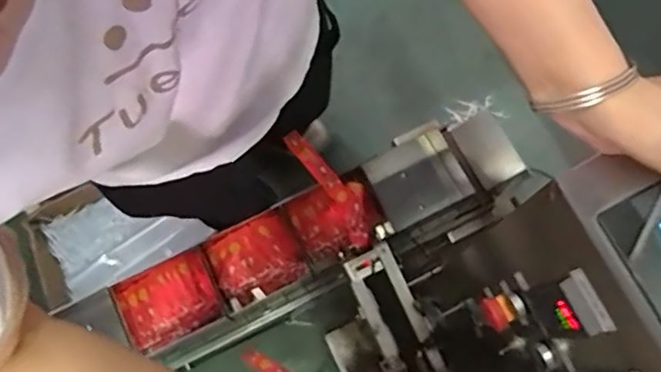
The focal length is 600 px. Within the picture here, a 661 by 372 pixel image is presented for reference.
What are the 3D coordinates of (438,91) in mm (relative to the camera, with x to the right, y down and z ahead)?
(262, -228, 1440)

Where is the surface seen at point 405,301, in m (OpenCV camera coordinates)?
(0.116, 0.177, 0.916)

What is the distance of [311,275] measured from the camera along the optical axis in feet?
3.382

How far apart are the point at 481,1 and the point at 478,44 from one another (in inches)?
44.63

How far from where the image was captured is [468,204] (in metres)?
1.059

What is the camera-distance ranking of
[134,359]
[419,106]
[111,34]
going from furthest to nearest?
[419,106]
[134,359]
[111,34]

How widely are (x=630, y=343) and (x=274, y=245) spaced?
0.636m

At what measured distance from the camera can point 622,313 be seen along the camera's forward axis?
0.425 meters

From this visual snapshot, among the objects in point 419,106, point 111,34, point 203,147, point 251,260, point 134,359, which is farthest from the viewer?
point 419,106

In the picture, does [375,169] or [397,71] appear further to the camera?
[397,71]

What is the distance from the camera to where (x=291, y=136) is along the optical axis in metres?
0.989

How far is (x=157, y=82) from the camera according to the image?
32.7 cm

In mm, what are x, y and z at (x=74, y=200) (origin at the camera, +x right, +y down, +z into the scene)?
(-528, 29, 1227)

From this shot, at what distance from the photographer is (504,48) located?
355 mm

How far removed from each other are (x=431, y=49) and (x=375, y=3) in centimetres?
17.6

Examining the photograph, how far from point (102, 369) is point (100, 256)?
0.914m

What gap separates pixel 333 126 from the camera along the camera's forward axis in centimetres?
141.5

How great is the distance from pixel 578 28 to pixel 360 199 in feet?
2.291

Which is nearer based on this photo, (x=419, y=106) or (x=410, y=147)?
(x=410, y=147)

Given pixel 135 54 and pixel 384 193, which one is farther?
pixel 384 193

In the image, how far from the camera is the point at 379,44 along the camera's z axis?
1460 millimetres

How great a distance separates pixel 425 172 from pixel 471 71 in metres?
0.452

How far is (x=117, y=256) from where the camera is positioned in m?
1.235
